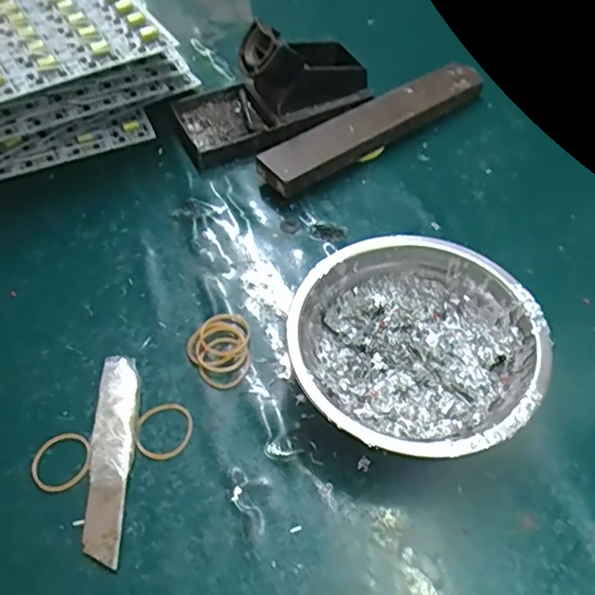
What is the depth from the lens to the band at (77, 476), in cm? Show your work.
Opposite edges: (60, 433), (60, 492)
Actual size parallel to the image plane: about 3.0 cm
Size in the image = 492 - 433 = 59 px
Focal length: about 580 px
Distance = focal length * actual size / size in the image = 580 * 3.0 / 59 = 29.5 cm
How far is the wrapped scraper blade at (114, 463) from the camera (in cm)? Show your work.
Opposite edges: (121, 356), (100, 562)
Actual size parallel to the image plane: about 10.5 cm
Size in the image = sqrt((121 - 100)^2 + (562 - 356)^2) = 207 px
Distance = focal length * actual size / size in the image = 580 * 10.5 / 207 = 29.4 cm
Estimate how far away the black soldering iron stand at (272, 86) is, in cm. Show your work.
Opposite edges: (179, 137), (351, 53)
Actual size parallel to the image plane: about 14.5 cm
Size in the image = sqrt((351 - 179)^2 + (137 - 53)^2) = 191 px
Distance = focal length * actual size / size in the image = 580 * 14.5 / 191 = 44.0 cm
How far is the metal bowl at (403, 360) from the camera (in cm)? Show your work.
Opposite edges: (287, 345), (553, 345)
Actual size parallel to the image plane: about 14.0 cm
Size in the image = 553 - 287 = 266 px
Distance = focal length * actual size / size in the image = 580 * 14.0 / 266 = 30.5 cm
